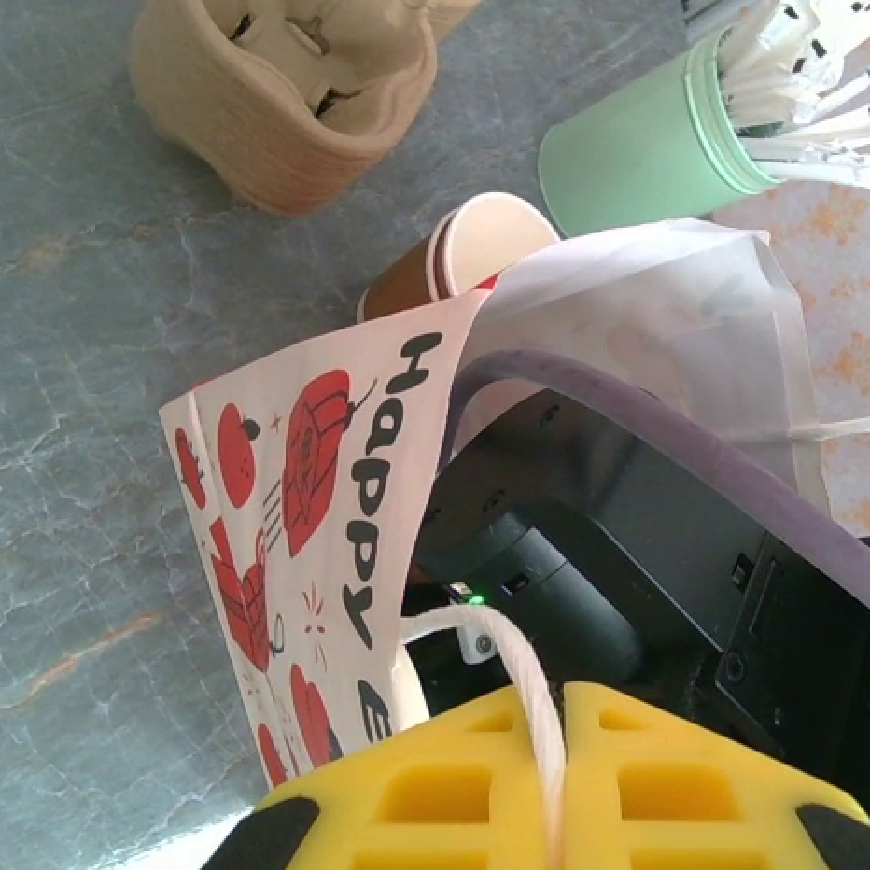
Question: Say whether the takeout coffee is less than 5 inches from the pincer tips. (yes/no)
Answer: no

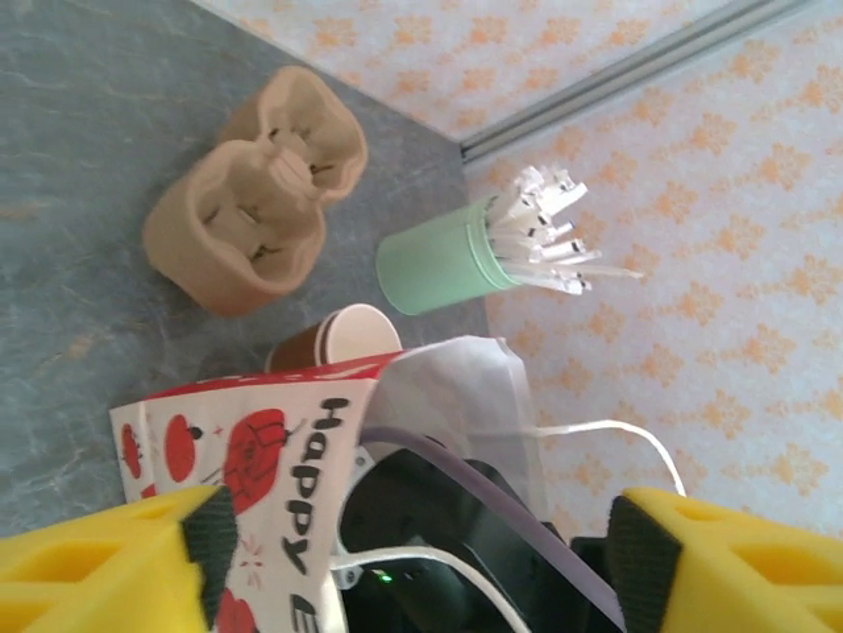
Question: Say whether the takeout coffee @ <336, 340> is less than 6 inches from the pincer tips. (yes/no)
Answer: no

